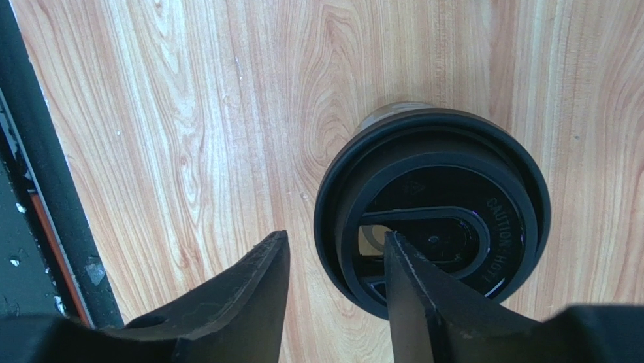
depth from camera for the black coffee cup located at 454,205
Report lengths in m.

0.143 meters

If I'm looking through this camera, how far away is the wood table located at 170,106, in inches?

9.9 inches

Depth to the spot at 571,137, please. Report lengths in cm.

24.4 centimeters

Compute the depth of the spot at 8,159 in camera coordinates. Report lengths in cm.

27.1 centimeters

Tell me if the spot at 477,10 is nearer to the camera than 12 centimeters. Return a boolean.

false

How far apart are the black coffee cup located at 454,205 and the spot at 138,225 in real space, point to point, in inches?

8.6 inches

